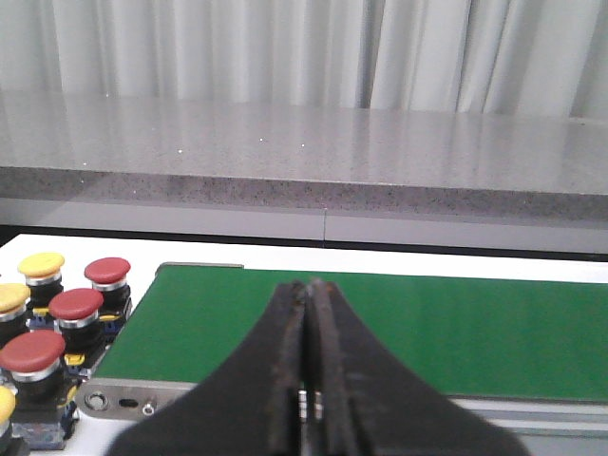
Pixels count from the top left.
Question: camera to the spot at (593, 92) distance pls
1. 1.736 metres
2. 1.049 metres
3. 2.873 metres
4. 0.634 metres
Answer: 2. 1.049 metres

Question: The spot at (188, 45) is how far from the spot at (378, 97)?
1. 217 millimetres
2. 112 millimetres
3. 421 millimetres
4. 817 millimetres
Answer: 3. 421 millimetres

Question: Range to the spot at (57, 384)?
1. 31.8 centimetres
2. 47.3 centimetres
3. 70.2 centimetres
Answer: 1. 31.8 centimetres

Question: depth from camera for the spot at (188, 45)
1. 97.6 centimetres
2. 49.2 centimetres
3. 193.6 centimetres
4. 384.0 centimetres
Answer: 1. 97.6 centimetres

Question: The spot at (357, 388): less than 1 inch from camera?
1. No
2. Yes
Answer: 1. No

